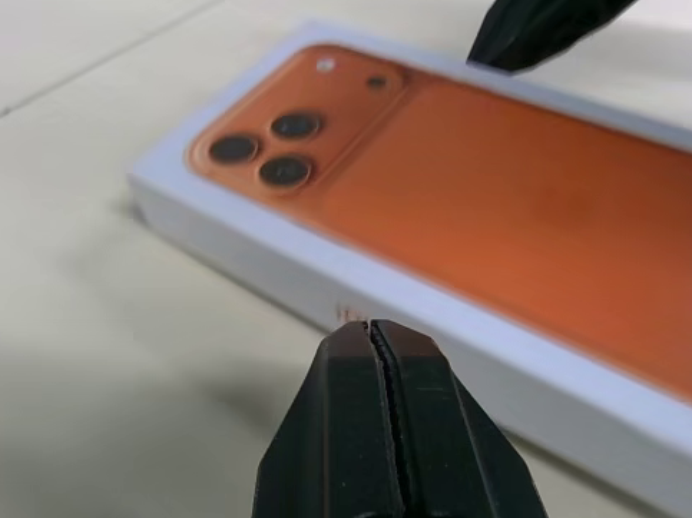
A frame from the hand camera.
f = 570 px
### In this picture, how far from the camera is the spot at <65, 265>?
16.6 centimetres

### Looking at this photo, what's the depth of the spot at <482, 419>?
6.8 centimetres

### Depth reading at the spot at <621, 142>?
16.6 centimetres

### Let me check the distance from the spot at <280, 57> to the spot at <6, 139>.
11.2 centimetres

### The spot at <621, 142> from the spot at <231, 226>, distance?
11.3 centimetres

